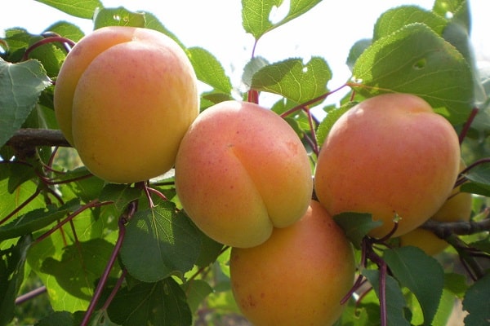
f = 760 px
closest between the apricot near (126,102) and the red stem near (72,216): The apricot.
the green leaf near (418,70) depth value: 10.5 inches.
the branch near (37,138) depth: 11.2 inches.
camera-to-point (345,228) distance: 10.5 inches.
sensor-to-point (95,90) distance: 9.6 inches.
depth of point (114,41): 10.1 inches.
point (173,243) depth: 10.3 inches.
